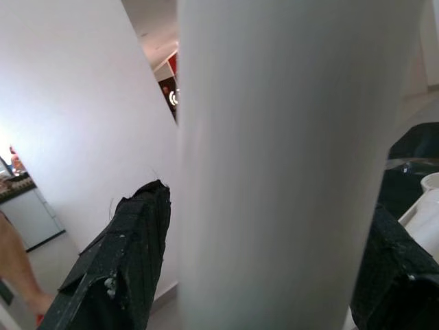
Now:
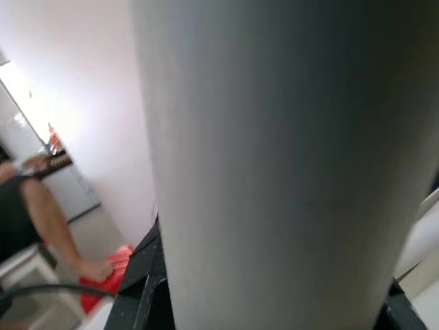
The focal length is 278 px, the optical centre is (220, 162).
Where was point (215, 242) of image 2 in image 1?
out of view
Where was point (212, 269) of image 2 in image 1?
out of view
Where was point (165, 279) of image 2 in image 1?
on the gripper
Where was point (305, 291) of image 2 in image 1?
out of view
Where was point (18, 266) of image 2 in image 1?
out of view
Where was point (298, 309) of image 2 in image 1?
out of view
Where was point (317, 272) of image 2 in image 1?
out of view
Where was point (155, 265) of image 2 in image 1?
on the gripper
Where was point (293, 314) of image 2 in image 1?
out of view
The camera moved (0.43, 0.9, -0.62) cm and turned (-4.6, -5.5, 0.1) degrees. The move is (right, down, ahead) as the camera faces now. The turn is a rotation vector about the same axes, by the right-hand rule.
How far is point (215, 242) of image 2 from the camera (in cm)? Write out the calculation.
In image 1: out of view, so can't triangulate
Depth ≈ 6.0 cm
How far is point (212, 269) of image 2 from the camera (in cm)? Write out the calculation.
In image 1: out of view, so can't triangulate
Depth ≈ 6.3 cm
